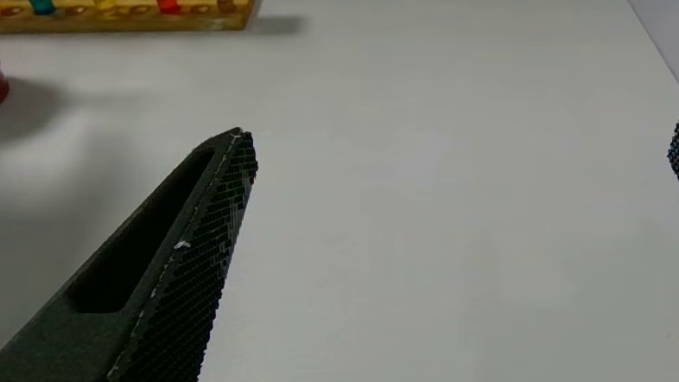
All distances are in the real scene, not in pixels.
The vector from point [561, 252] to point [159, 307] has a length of 32.8 cm.
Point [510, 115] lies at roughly 46.9 cm from the camera.
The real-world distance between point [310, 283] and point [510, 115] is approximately 23.5 cm.
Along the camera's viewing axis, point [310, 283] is 35.2 cm out.
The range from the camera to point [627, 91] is 48.6 cm.
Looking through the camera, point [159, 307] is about 8.2 cm away.
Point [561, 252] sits 36.0 cm from the camera.
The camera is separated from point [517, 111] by 47.2 cm.
